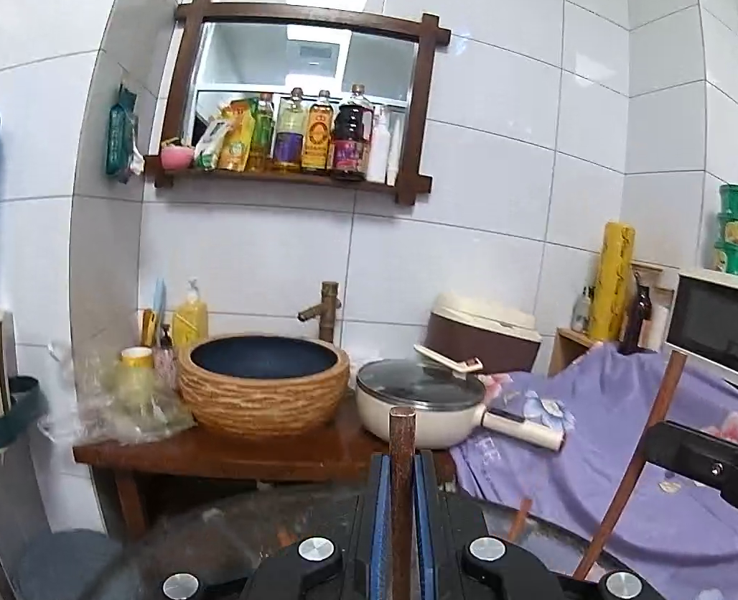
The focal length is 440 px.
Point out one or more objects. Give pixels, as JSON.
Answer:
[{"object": "wooden chopstick", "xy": [400, 586]}]

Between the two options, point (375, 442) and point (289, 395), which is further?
point (375, 442)

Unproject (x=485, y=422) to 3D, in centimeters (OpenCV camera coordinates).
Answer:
(23.8, 25.0, 85.6)

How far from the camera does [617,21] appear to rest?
3.971ft

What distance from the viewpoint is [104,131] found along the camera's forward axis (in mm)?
781

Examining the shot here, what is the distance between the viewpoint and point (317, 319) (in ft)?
3.996

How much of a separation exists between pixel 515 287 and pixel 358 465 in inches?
30.84

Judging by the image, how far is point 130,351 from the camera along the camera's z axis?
101.8cm

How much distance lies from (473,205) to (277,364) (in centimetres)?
71.0

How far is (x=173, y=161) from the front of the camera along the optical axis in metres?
1.007

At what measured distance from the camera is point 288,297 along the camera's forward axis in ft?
3.973

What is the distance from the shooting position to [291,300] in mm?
1212

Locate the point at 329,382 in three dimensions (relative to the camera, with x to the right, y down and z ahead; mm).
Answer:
(-81, 164, 869)

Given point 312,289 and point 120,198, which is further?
point 312,289

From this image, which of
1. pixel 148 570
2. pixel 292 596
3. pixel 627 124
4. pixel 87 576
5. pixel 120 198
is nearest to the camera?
pixel 292 596

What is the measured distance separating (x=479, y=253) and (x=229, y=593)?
4.191ft

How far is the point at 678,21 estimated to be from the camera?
38.30 inches

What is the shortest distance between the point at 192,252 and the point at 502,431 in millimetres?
914
